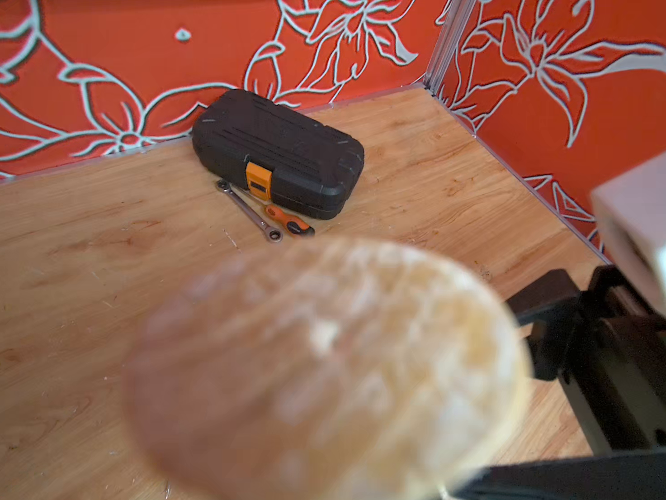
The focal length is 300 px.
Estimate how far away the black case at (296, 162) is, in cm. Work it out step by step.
True size ~ 24.4 cm
Edges: (198, 117), (353, 188)
Size in pixels = sqrt((353 - 198)**2 + (188 - 117)**2) = 170 px
Distance = focal length * true size / size in pixels = 300 * 24.4 / 170 = 43.1 cm
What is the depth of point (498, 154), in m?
0.74
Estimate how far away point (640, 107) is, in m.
0.51
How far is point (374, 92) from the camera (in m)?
0.71
